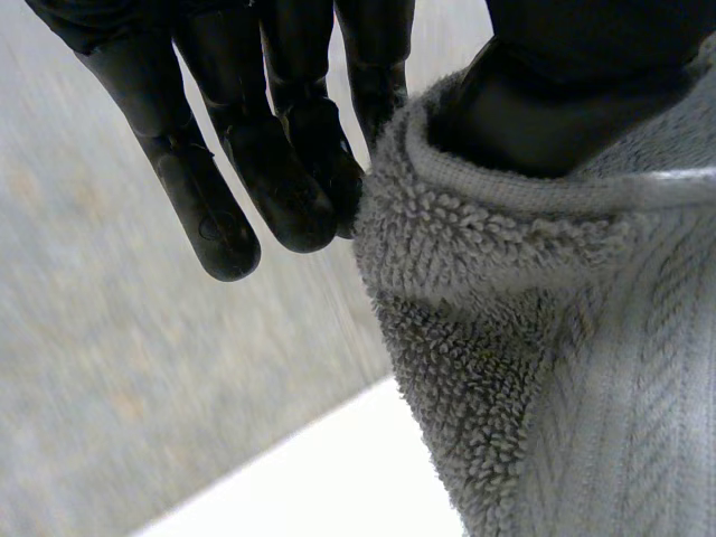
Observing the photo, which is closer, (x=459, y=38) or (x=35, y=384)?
(x=35, y=384)

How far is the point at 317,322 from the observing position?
2.144 feet

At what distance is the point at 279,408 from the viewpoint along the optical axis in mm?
626

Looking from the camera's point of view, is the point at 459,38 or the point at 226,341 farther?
the point at 459,38

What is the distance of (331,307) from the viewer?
2.177ft

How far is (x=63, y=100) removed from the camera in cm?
52.0

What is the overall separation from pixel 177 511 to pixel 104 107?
0.515 metres

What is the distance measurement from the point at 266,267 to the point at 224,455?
0.861 feet

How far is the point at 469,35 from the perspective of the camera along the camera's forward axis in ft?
2.591

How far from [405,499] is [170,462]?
0.326m

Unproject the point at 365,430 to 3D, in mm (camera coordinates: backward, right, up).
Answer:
(-570, 8, -205)

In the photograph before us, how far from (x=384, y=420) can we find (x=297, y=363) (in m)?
0.152

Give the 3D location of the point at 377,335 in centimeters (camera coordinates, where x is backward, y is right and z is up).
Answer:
(-69.6, 2.9, -9.9)

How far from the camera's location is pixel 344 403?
66.6 centimetres

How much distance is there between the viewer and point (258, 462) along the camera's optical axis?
596mm

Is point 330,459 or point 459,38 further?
point 459,38

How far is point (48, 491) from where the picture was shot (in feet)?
1.663
